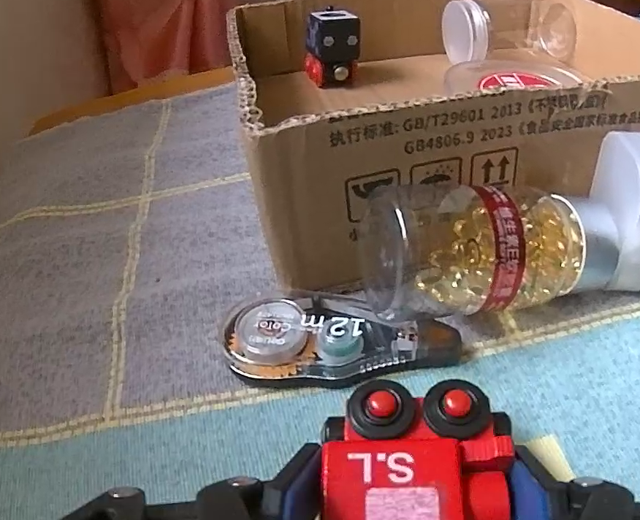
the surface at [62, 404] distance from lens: 191 millimetres
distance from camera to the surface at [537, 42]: 409 millimetres
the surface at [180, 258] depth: 251 millimetres
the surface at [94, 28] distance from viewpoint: 821 millimetres
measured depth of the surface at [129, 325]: 220 millimetres
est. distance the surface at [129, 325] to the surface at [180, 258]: 44 millimetres
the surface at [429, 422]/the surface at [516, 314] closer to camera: the surface at [429, 422]
